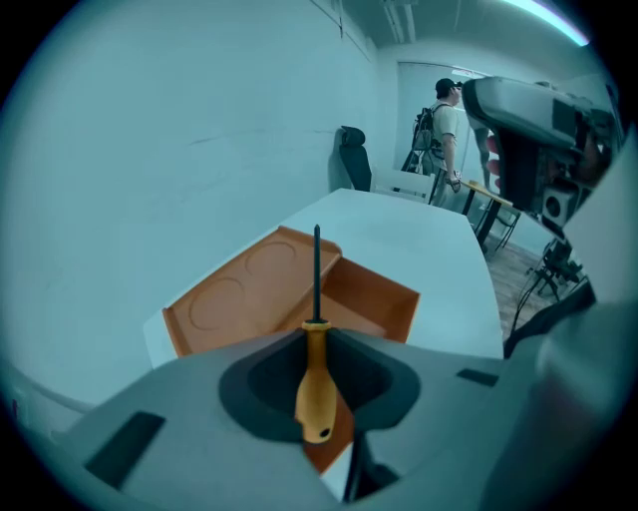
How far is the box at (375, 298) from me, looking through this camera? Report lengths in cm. 22.5
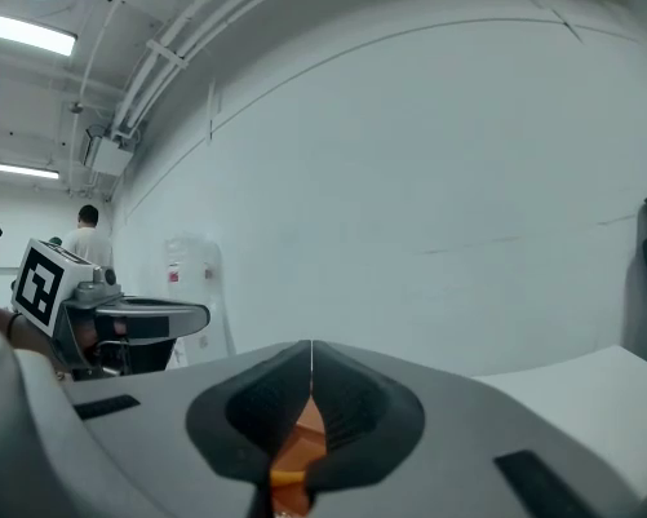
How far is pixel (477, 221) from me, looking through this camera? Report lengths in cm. 55.2
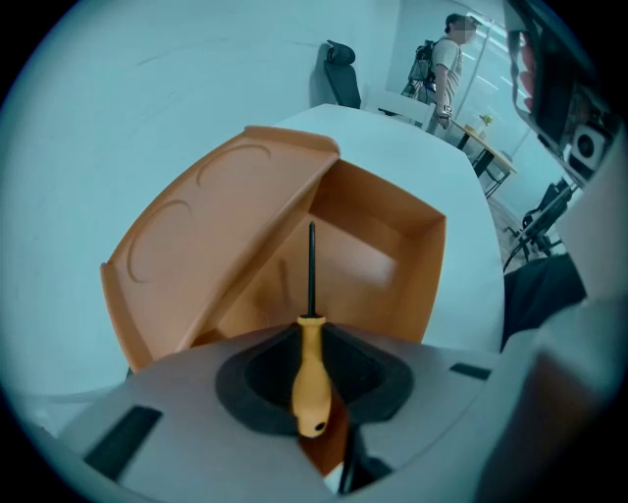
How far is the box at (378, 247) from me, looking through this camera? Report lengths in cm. 15.5
